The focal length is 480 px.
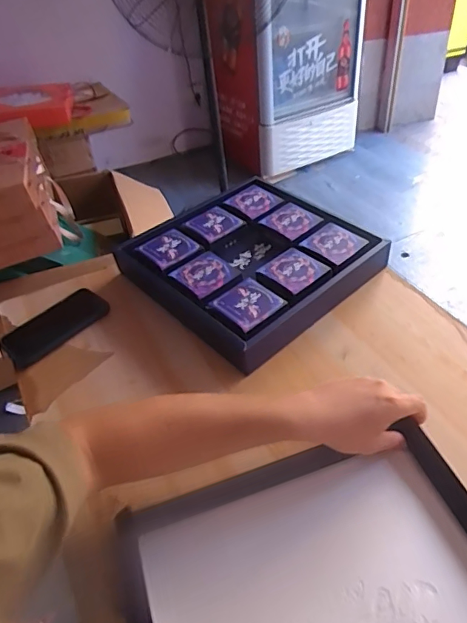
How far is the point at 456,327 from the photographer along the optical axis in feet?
2.415

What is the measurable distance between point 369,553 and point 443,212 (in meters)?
2.356

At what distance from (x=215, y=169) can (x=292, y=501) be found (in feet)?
8.106

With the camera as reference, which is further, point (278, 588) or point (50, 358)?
point (50, 358)

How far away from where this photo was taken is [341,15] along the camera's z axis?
245.0 centimetres

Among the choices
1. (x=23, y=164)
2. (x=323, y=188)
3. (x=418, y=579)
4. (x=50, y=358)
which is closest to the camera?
(x=418, y=579)

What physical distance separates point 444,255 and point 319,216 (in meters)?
1.566

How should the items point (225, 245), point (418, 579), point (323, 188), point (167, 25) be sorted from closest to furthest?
point (418, 579) < point (225, 245) < point (167, 25) < point (323, 188)

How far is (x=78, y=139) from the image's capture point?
214.5cm

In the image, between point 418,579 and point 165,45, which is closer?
point 418,579

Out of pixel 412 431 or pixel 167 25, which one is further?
pixel 167 25

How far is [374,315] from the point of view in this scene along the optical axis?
76.2 cm

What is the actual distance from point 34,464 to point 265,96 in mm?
2356

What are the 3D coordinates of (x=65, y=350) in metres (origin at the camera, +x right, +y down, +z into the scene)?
(-0.252, 0.058, 0.761)

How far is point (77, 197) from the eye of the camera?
1847 mm

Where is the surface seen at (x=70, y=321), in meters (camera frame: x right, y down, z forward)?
(-0.258, 0.013, 0.798)

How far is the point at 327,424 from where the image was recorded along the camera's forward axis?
52.5cm

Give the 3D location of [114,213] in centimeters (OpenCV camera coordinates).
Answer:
(-42.8, -35.8, 177.5)

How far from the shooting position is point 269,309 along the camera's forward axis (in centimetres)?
71.9

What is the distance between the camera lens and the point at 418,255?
2.223 meters

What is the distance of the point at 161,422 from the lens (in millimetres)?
506

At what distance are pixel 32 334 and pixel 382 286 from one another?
1.886ft

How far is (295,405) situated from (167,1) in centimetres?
165.8
